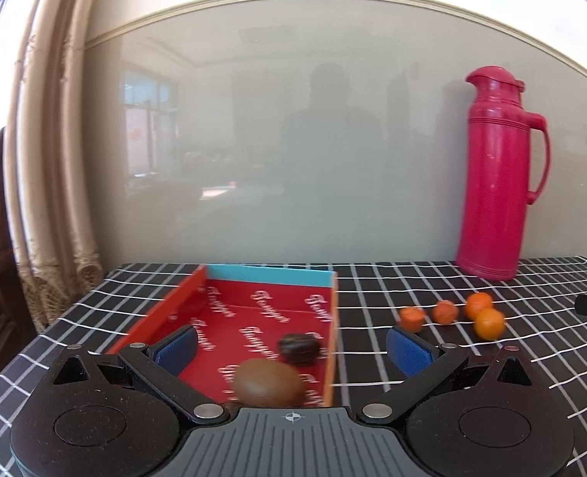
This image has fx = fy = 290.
I'd like the distance from the camera to the surface at 373,261. I need it in centimeters.
Answer: about 55.0cm
Measure the surface at 215,300 to the surface at 535,245, straight line. I need it in centimeters.
Answer: about 70.7cm
quick q: the surface at 535,245 farther from cam than the surface at 506,314?
Answer: yes
Along the viewing direction, how far away is the surface at 223,290 in centimeters?
Answer: about 36.3cm
Need the farther of the surface at 454,433 and the surface at 271,294 from the camera.
Answer: the surface at 271,294
Can you estimate how far the surface at 271,294 is from the surface at 454,433 in centimeters?
Answer: about 31.8cm
